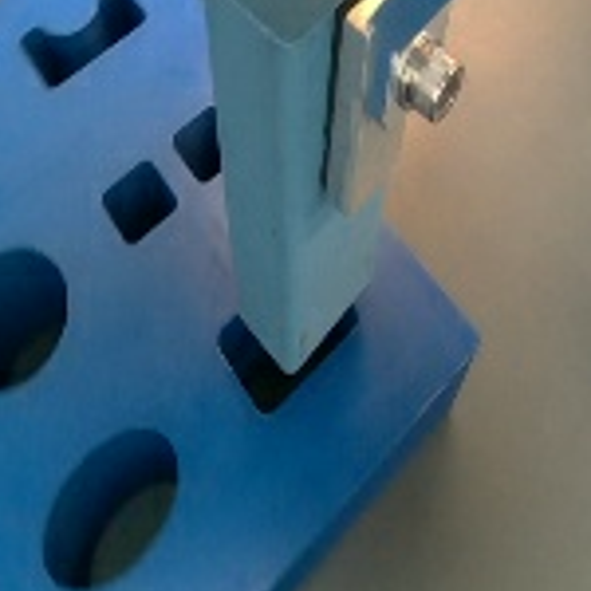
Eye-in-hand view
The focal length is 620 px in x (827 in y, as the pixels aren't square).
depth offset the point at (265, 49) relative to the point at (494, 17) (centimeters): -21.6
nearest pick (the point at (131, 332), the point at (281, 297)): point at (281, 297)
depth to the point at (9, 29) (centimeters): 26.4
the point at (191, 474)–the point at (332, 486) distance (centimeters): 4.4
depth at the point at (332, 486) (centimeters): 19.4
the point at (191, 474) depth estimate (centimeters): 19.4
